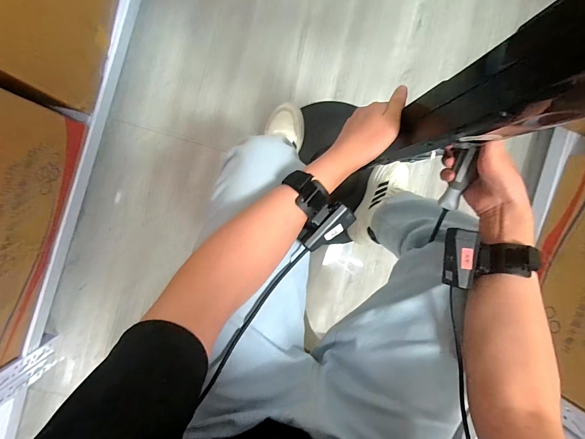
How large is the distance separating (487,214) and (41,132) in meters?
0.79

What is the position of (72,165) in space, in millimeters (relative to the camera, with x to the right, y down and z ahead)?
(-514, -126, 736)

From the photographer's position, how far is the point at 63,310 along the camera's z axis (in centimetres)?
90.8

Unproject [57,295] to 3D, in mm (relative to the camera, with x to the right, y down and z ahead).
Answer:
(-651, 210, 873)

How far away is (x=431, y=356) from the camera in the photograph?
1.305 ft

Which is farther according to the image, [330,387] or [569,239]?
[569,239]

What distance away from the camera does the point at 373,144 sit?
35.6cm

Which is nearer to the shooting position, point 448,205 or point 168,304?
point 168,304

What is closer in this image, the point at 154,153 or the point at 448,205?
the point at 448,205

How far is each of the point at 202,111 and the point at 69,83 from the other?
0.33 metres

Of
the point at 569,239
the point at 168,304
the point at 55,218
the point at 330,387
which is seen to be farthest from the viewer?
the point at 569,239

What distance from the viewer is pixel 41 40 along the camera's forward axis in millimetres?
576

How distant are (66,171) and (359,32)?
0.89m

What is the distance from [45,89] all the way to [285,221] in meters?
0.60

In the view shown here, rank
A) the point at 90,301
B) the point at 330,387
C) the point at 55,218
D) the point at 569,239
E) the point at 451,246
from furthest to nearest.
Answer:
the point at 90,301, the point at 569,239, the point at 55,218, the point at 330,387, the point at 451,246

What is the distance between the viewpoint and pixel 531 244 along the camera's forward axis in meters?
0.35

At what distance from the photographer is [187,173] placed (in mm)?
967

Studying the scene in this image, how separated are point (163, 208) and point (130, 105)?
0.992 feet

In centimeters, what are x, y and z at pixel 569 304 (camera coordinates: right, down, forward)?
(67.7, 20.8, 77.0)

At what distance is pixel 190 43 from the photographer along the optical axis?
2.988 feet

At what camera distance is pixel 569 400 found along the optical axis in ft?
2.29

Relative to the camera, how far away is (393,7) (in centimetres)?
97.0

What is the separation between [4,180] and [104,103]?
31.3 centimetres
